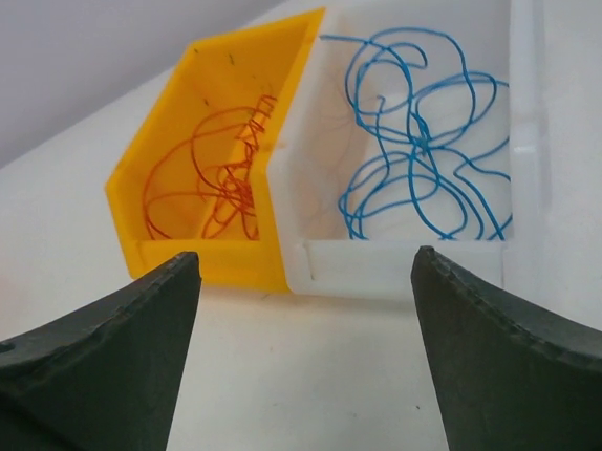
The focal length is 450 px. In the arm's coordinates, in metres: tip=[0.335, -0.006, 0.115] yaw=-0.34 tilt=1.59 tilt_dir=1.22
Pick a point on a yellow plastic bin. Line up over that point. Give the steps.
Yellow plastic bin: pixel (185, 207)
Going straight down, the gripper lands at: (401, 363)
Offset right in the picture ≈ -0.134 m
Offset up in the picture ≈ 0.126 m
Picture right, in the arm's axes = (cos(yaw), sin(yaw)) = (cos(-0.34), sin(-0.34)) = (0.943, -0.333)
Picture up, in the arm's axes = (-sin(yaw), cos(yaw)) = (0.333, 0.943)
Move = offset right · picture right + offset up · picture up = -0.134 · (0.943, -0.333) + 0.126 · (0.333, 0.943) = (-0.084, 0.163) m
New position = tip + move = (0.335, -0.006) + (-0.084, 0.163) = (0.251, 0.157) m
Length of the move = √((-0.084)² + 0.163²) = 0.183 m
Already lined up (within 0.02 m)? 0.183 ≥ 0.02, so no
